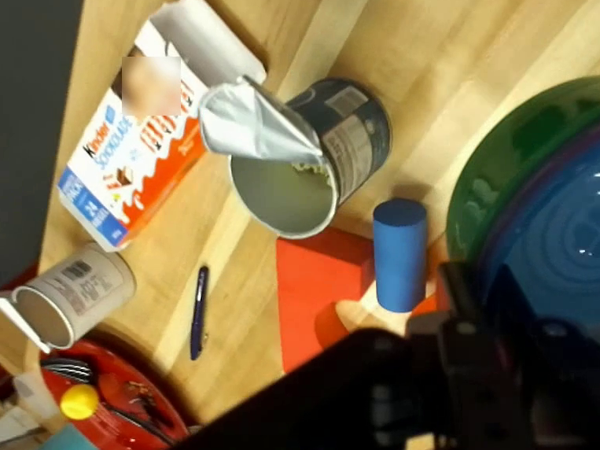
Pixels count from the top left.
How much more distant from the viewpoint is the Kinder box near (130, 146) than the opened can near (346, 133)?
15.0 centimetres
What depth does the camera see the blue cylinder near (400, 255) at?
39.7 centimetres
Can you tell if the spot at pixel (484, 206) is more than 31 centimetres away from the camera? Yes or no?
No
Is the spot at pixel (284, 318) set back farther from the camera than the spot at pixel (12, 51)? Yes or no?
No
